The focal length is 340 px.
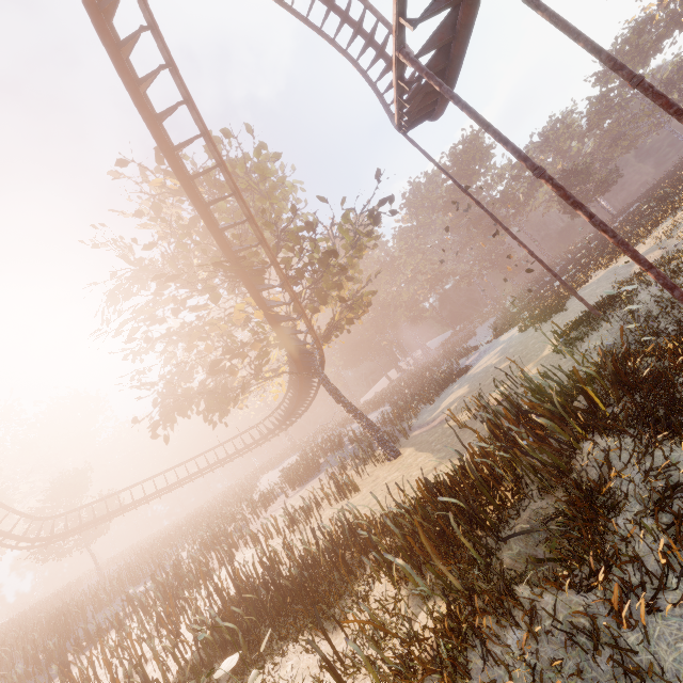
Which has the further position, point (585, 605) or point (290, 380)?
point (290, 380)

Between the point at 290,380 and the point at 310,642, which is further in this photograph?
the point at 290,380

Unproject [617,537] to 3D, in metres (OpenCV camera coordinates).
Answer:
(3.64, 2.58, 4.51)

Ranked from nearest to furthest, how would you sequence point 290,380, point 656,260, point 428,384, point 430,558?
point 430,558 < point 656,260 < point 290,380 < point 428,384

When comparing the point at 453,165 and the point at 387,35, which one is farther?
the point at 453,165

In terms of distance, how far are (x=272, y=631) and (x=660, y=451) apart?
9334 mm

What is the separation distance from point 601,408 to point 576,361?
4038 millimetres

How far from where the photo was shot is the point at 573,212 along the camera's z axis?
42.8 m

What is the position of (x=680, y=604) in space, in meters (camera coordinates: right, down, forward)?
(3.46, 2.69, 3.49)

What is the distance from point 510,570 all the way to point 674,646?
2273 mm

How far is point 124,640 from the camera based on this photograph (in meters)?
13.9

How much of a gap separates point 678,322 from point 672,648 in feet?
32.9

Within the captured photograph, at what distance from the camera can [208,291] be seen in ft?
45.8

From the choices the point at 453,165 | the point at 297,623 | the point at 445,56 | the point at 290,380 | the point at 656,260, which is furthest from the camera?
the point at 453,165

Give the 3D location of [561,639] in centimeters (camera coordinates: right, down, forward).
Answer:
(244, 330, 378)

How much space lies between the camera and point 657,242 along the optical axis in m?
18.6

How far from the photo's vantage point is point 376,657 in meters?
6.00

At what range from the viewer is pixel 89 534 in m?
34.5

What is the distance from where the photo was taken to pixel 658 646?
3244mm

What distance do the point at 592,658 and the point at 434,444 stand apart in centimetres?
1247

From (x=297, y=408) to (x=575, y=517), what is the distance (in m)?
24.8

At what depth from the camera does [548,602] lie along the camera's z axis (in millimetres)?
4090

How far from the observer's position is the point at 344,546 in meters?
10.6
